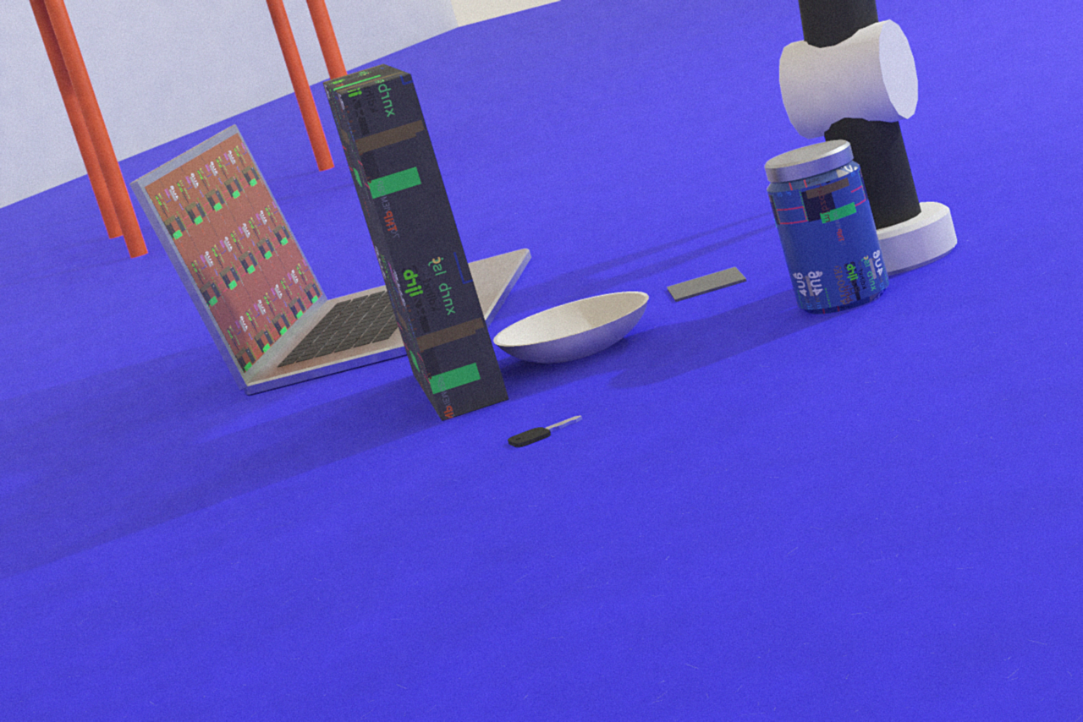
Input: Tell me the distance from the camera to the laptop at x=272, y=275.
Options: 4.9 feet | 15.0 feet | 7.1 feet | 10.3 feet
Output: 7.1 feet
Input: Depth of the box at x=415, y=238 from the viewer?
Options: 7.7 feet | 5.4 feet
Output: 5.4 feet
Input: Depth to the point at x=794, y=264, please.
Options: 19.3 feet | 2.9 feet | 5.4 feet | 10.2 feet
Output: 5.4 feet
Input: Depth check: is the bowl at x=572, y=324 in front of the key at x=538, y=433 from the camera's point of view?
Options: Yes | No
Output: No
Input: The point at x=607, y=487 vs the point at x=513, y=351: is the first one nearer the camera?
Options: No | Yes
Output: Yes
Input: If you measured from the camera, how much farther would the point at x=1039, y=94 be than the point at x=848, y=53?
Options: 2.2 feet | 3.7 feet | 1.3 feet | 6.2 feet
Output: 2.2 feet
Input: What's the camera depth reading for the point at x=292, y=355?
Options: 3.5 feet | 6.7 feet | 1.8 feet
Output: 6.7 feet
